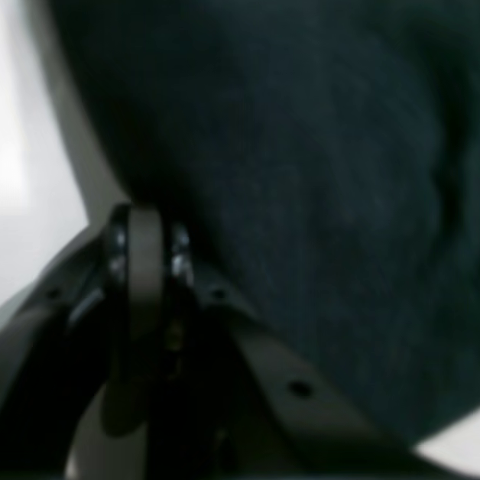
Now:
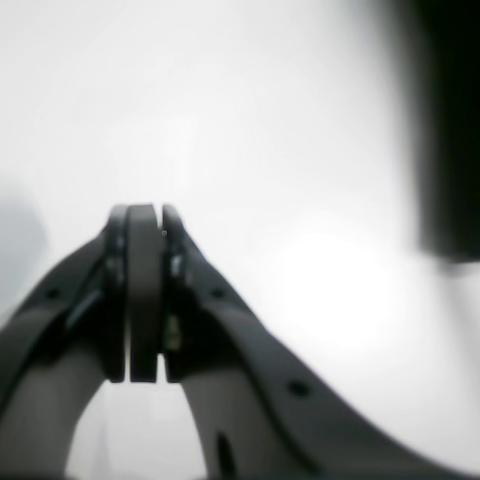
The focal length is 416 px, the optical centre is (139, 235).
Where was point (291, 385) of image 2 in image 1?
on the gripper
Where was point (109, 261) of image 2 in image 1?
on the gripper
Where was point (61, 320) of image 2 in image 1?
on the gripper
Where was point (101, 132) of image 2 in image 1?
out of view
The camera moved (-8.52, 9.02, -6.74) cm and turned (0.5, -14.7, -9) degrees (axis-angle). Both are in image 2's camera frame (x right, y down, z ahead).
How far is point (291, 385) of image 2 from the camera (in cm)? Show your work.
In image 1: it moves with the camera, so can't triangulate
Estimated depth ≈ 6.5 cm
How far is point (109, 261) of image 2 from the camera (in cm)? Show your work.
In image 1: it moves with the camera, so can't triangulate
Estimated depth ≈ 9.6 cm
